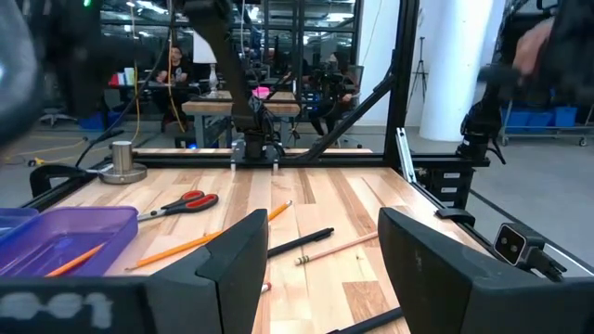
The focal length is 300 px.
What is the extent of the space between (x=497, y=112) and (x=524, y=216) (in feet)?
7.573

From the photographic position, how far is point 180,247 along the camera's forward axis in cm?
43.2

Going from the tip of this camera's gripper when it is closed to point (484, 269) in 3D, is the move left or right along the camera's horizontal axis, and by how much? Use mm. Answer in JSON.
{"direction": "right", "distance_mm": 29}

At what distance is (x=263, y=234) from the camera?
91 millimetres

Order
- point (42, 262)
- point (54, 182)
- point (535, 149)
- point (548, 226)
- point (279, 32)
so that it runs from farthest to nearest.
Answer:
point (535, 149), point (279, 32), point (548, 226), point (54, 182), point (42, 262)

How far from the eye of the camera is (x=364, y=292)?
0.358 meters

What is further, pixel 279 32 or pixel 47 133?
pixel 47 133

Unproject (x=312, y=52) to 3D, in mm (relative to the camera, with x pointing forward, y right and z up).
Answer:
(4288, 191, 1682)

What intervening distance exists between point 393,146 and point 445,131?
3730mm

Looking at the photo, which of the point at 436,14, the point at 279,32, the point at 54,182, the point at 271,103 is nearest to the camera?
the point at 54,182

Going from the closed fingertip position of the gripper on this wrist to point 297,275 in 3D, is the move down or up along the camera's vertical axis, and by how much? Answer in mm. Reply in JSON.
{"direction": "down", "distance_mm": 116}

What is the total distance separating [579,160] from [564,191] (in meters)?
1.584

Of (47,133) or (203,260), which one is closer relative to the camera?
(203,260)

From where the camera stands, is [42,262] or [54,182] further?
[54,182]

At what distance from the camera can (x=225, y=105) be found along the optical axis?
1.995 meters

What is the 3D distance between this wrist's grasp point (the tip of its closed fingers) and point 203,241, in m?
0.383

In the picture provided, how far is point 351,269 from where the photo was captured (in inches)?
15.72

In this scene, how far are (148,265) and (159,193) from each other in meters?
0.250

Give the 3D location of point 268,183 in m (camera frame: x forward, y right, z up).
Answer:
(0.683, -0.069, -0.030)

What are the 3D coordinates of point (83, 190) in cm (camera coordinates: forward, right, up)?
(61.0, -44.0, -4.2)

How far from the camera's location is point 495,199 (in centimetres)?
282.3

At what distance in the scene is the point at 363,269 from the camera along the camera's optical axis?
0.400 m

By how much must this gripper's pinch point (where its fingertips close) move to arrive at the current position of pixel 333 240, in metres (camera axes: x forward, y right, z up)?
(0.356, 0.044, -0.090)

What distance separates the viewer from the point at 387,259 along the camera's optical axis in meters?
0.097

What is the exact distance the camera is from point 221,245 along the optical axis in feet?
0.247

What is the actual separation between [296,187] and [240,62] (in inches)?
11.45

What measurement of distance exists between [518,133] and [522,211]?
9.461 feet
